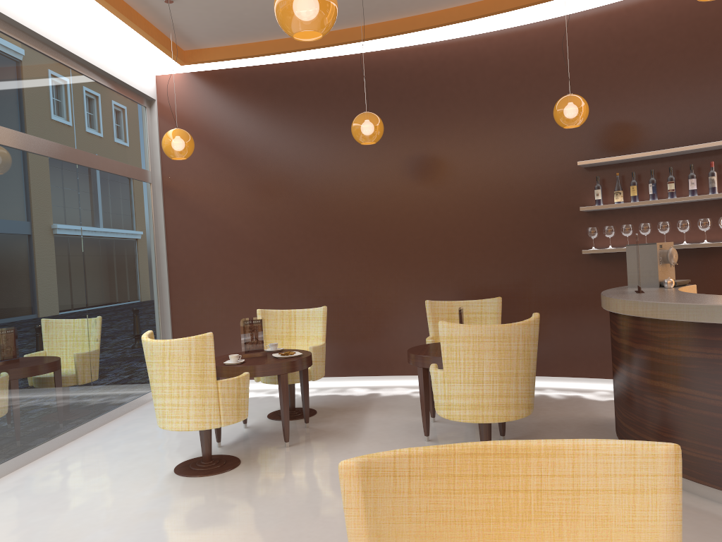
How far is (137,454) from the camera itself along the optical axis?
16.4ft

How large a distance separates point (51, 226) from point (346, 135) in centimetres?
329

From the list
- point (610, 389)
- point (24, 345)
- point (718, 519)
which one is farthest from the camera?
point (610, 389)

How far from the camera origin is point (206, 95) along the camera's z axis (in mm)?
7435

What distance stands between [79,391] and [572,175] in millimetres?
5201

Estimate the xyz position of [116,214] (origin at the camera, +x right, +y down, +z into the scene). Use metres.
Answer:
(-2.56, -0.60, 6.56)

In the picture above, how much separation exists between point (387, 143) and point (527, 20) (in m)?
1.96

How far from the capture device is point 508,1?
6236mm

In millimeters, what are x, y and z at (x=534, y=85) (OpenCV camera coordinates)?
(1807, -1940, 6529)

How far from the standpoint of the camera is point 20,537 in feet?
11.6

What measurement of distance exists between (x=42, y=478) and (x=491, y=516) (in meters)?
4.14

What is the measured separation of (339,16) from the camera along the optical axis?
6.55 metres

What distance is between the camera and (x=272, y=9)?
6.27m

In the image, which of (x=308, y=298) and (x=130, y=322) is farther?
(x=308, y=298)

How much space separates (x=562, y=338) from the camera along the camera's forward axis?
21.3 feet

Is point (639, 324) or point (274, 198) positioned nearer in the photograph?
point (639, 324)

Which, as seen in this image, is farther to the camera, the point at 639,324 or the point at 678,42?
the point at 678,42

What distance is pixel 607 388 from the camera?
6.32 m

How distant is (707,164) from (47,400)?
6122 millimetres

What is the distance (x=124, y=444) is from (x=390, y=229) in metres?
3.54

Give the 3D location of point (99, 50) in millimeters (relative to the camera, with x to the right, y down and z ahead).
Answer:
(-2605, -2192, 6219)

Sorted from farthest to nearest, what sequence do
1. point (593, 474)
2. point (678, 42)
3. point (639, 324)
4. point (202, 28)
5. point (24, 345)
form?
point (202, 28)
point (678, 42)
point (24, 345)
point (639, 324)
point (593, 474)

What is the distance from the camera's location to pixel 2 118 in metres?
4.87
